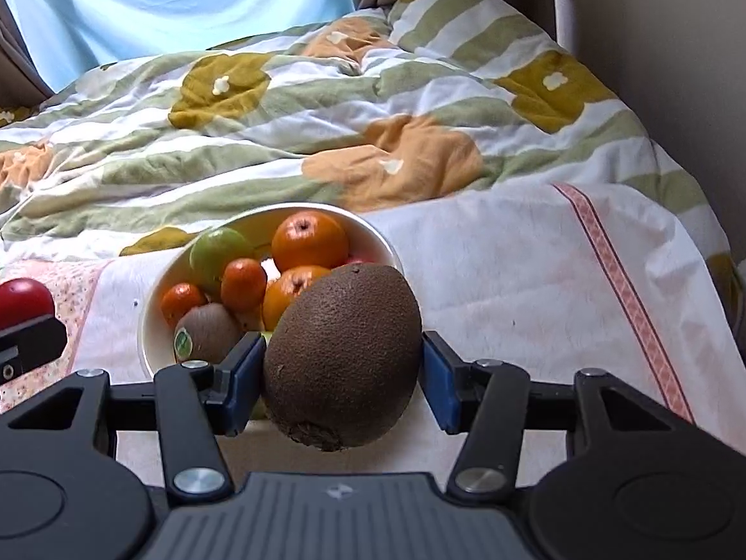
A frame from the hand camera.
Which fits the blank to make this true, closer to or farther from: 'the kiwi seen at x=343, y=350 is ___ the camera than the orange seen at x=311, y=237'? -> closer to
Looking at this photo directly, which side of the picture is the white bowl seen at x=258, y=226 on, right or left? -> left
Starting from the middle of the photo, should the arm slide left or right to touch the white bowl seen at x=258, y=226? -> left
